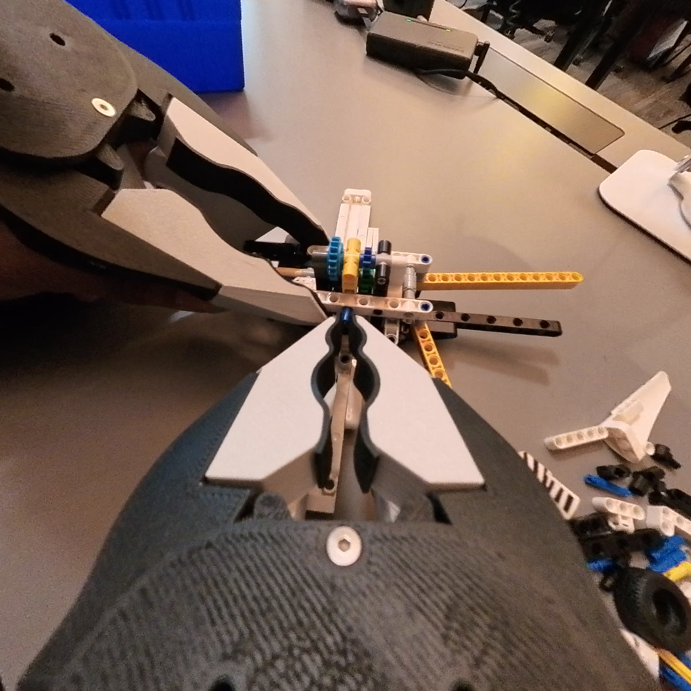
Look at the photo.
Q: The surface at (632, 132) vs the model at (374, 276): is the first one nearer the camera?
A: no
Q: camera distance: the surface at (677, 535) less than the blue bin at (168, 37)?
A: yes
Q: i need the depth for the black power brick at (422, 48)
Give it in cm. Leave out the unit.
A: 34.3
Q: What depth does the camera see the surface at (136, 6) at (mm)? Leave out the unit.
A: 216
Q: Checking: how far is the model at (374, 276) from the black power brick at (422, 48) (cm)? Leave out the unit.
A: 37.7
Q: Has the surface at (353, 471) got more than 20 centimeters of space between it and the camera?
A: no
